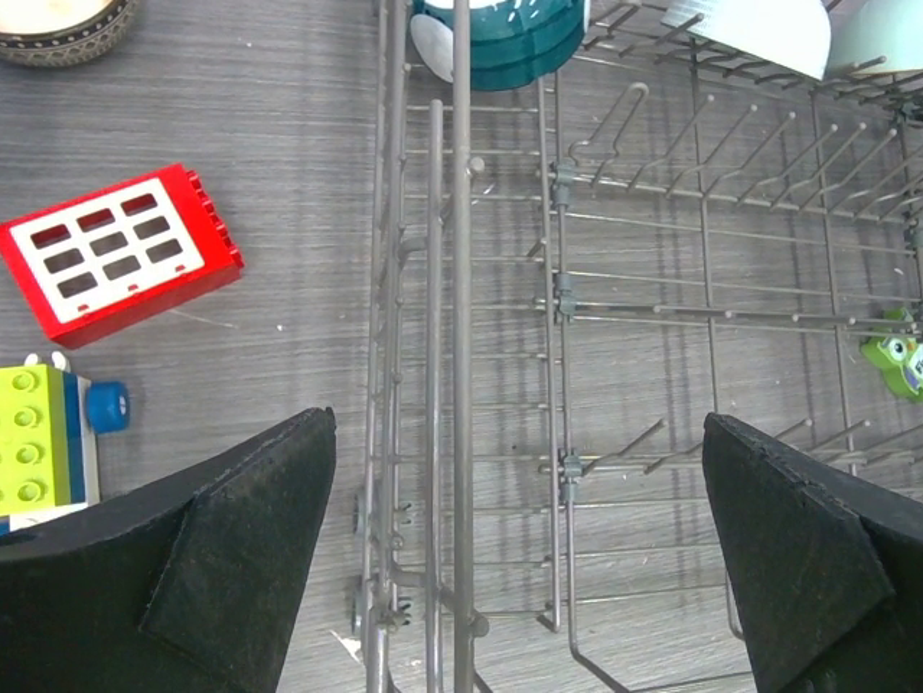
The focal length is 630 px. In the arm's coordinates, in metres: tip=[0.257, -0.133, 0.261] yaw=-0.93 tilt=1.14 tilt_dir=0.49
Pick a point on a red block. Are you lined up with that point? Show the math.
Red block: at (126, 251)
Spot straight below the gripper: (391, 474)
Offset right in the picture: about -0.148 m
Offset up in the picture: about 0.111 m
Picture right, in the arm's axes = (cos(yaw), sin(yaw)) = (cos(-0.93), sin(-0.93)) = (0.598, -0.802)
Picture up, in the arm's axes = (-sin(yaw), cos(yaw)) = (0.802, 0.598)
Move = offset right * picture right + offset up * picture up = -0.148 * (0.598, -0.802) + 0.111 * (0.802, 0.598) = (0.001, 0.185) m
Goal = tip + move = (0.257, -0.133) + (0.001, 0.185) = (0.258, 0.052) m
Distance to move = sqrt(0.001^2 + 0.185^2) = 0.185 m
Lined up (within 0.02 m)? 0.185 >= 0.02, so no
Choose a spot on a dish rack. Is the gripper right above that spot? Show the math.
Dish rack: at (665, 220)
Spot straight below the gripper: (391, 474)
Offset right in the picture: about 0.190 m
Offset up in the picture: about 0.190 m
Picture right, in the arm's axes = (cos(yaw), sin(yaw)) = (cos(-0.93), sin(-0.93)) = (0.598, -0.802)
Picture up, in the arm's axes = (-sin(yaw), cos(yaw)) = (0.802, 0.598)
Move = offset right * picture right + offset up * picture up = 0.190 * (0.598, -0.802) + 0.190 * (0.802, 0.598) = (0.266, -0.039) m
Goal = tip + move = (0.257, -0.133) + (0.266, -0.039) = (0.523, -0.172) m
Distance to move = sqrt(0.266^2 + (-0.039)^2) = 0.269 m
Lined up (within 0.02 m)? 0.269 >= 0.02, so no
